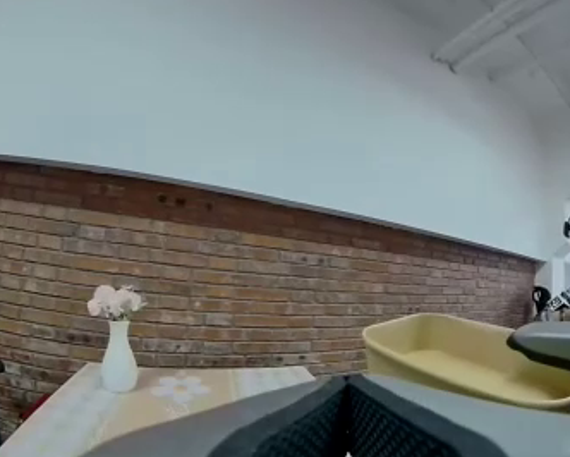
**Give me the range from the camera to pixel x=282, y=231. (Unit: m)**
1.22 metres

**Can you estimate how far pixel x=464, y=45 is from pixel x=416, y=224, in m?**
1.47 metres

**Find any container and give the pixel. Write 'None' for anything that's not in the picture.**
x=467, y=353

